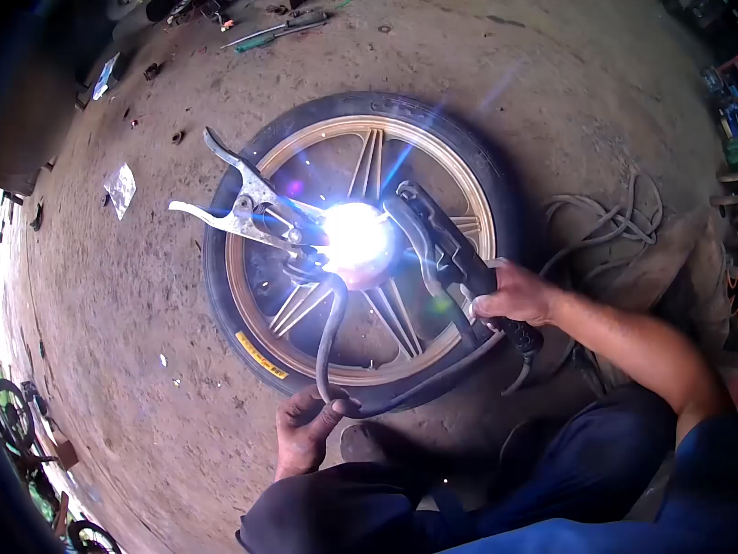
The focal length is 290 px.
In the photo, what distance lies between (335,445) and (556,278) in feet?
1.879

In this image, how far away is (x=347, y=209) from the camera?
0.470 metres

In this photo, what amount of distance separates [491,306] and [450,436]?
365mm

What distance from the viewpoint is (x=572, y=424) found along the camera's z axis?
10.49 inches

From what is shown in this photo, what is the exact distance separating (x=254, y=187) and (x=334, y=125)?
0.997 ft

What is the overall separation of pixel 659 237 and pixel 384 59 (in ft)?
2.835

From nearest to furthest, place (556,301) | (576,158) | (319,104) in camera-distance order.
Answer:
(556,301) < (319,104) < (576,158)

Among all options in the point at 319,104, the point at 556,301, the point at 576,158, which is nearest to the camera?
the point at 556,301

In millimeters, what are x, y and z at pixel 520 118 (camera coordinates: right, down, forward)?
(337, -366, 509)

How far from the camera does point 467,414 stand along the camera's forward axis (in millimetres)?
514

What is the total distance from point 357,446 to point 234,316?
33.4 centimetres

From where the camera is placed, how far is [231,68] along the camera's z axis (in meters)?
0.554

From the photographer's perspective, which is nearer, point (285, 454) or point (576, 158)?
point (285, 454)

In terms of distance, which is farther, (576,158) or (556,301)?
(576,158)

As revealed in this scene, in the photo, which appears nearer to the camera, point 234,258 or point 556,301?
point 556,301

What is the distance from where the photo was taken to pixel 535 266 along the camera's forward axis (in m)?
0.494

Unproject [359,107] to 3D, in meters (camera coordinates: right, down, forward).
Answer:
(-0.025, -0.311, 0.456)

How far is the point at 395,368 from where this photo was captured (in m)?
0.463

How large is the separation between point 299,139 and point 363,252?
0.247 metres

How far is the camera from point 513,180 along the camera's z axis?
0.499m

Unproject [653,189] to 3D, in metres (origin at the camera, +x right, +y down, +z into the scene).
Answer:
(0.838, -0.262, 0.488)

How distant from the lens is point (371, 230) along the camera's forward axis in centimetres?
47.4

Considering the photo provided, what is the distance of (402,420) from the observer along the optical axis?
1.692 feet
